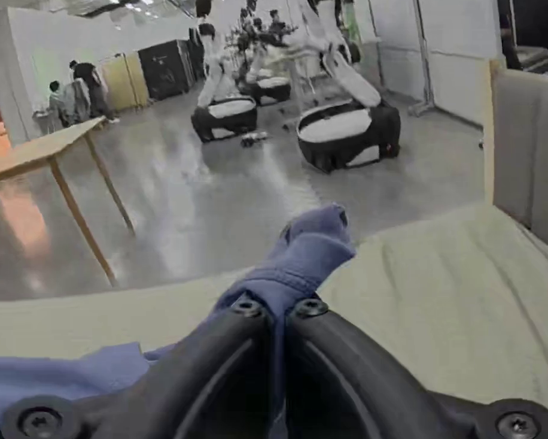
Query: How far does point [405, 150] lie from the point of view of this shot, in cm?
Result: 224.9
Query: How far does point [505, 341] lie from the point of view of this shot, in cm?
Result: 46.4
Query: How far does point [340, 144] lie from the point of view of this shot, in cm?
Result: 207.7
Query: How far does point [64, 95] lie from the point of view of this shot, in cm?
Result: 523.7
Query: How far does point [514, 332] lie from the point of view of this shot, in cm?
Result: 47.0
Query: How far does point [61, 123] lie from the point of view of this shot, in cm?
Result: 562.6
